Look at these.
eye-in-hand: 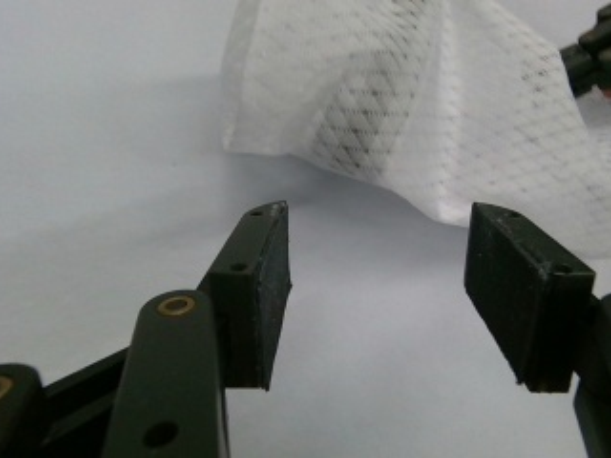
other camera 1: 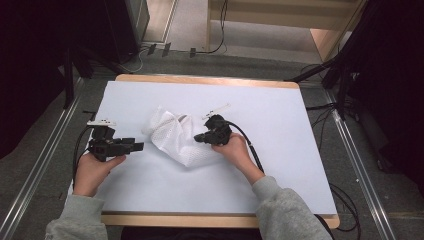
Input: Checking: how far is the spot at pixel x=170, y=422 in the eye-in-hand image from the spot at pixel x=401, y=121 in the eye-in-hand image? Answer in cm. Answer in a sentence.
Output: That's roughly 13.7 centimetres.
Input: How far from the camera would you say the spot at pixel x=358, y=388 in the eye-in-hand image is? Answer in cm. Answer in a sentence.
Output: The depth is 16.0 centimetres.
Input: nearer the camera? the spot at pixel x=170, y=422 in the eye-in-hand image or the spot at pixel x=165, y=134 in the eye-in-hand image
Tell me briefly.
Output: the spot at pixel x=170, y=422 in the eye-in-hand image
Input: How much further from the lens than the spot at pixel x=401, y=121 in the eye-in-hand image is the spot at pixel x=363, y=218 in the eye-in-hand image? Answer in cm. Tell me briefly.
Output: Just about 3.3 centimetres.
